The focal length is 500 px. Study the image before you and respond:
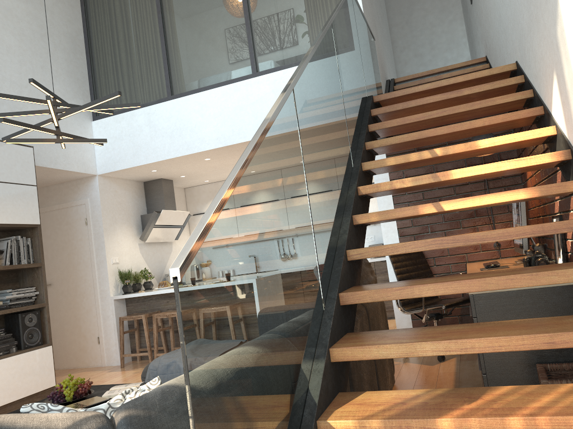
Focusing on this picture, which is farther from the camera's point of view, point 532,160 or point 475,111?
point 475,111

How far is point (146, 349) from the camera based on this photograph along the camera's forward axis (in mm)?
6167

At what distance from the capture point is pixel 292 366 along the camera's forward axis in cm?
159

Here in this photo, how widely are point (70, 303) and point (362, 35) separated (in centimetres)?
483

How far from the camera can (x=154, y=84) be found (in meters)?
6.12

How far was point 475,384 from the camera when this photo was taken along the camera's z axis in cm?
343

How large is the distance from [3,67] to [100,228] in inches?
83.2

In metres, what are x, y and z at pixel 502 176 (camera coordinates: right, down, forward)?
(2.06, -0.36, 4.72)

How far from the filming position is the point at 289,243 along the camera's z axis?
1738 mm

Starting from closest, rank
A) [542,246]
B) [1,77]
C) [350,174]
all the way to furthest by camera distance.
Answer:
[350,174] → [542,246] → [1,77]

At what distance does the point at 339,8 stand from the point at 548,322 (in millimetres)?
2549

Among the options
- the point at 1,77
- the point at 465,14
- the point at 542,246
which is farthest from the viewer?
the point at 465,14

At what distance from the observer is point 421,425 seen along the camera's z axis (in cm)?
148

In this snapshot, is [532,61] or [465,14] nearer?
[532,61]

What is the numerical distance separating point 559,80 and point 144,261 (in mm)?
5722

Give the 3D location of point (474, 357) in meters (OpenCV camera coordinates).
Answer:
(1.57, 1.20, 4.15)

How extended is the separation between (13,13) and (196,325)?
5732mm

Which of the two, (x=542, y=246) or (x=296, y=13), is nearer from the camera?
(x=542, y=246)

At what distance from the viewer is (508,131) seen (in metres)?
4.70

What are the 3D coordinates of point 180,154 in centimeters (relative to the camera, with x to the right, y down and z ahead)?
(-126, -72, 591)

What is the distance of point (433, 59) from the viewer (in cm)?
892

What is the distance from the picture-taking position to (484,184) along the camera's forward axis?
15.6 feet

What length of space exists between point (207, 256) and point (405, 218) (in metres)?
1.66
